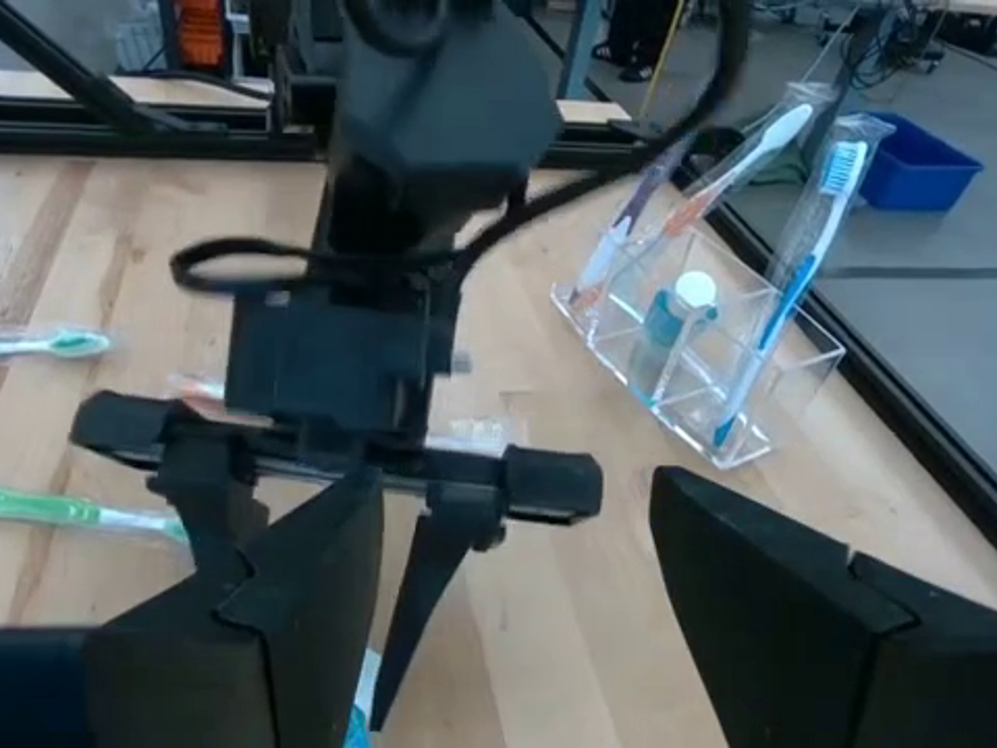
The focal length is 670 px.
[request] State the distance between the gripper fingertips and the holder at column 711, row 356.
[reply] 0.331 m.
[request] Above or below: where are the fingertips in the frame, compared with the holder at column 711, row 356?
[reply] Below.
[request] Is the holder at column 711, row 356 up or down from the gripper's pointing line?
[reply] Down.
